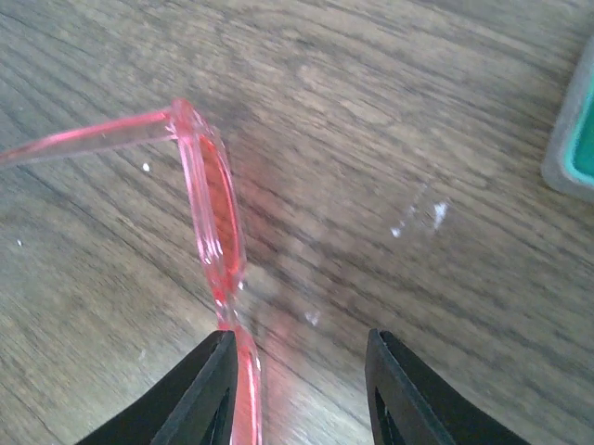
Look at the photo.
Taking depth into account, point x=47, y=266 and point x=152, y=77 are 101 mm apart.
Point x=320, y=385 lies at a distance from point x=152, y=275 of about 84 mm.
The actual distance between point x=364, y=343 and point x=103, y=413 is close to 115 mm.
